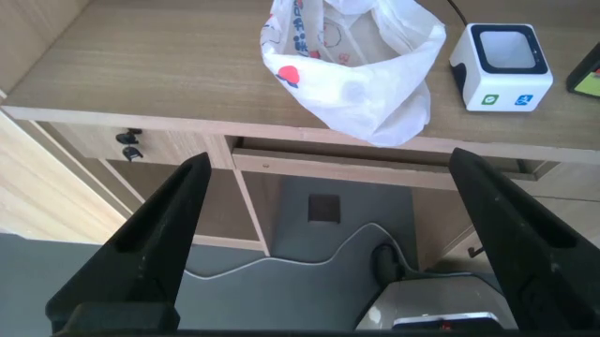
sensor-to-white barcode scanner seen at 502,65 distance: 413 millimeters
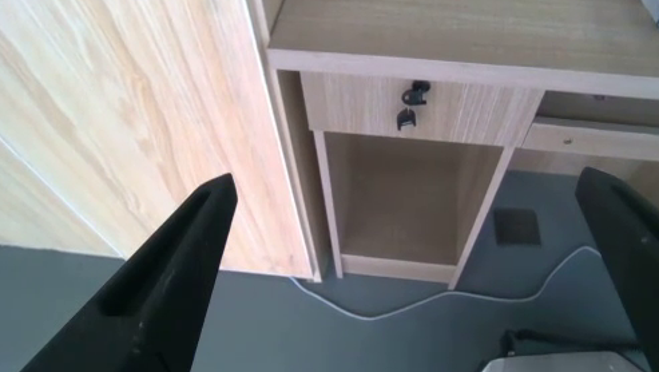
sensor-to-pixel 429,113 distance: 566 millimeters
